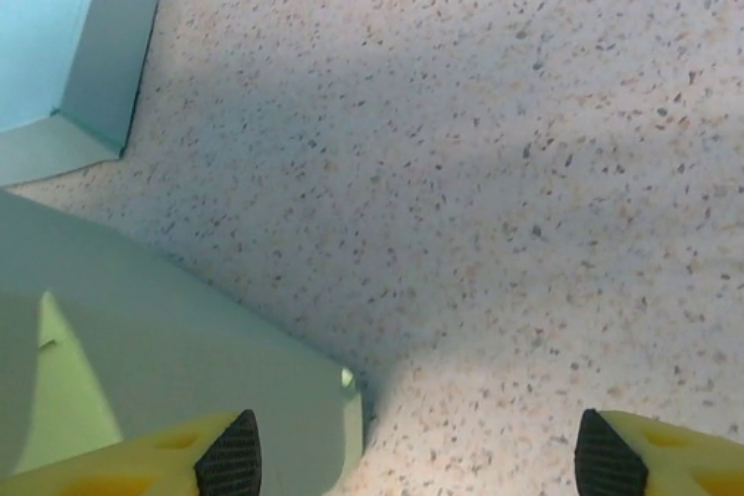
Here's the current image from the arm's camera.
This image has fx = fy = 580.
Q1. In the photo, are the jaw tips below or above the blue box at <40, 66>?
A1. below

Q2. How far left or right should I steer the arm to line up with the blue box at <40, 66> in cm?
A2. left: 19.6cm

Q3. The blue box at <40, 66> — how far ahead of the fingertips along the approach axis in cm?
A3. 23.6cm

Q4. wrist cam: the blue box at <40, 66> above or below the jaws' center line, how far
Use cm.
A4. up: 1.5cm

